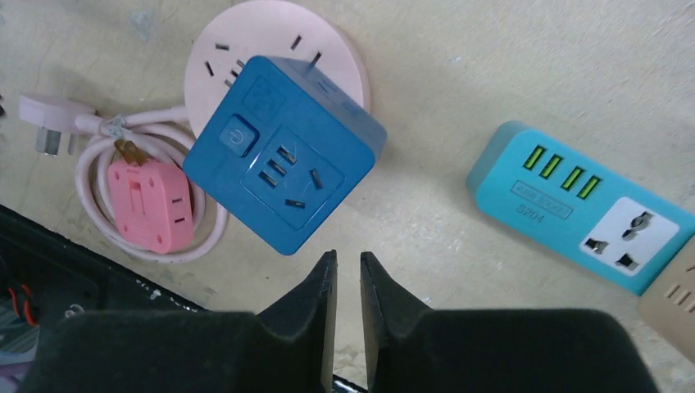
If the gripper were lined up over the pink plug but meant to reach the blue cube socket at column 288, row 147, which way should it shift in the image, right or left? right
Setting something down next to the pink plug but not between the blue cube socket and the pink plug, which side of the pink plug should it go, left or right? left
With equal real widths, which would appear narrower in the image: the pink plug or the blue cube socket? the pink plug
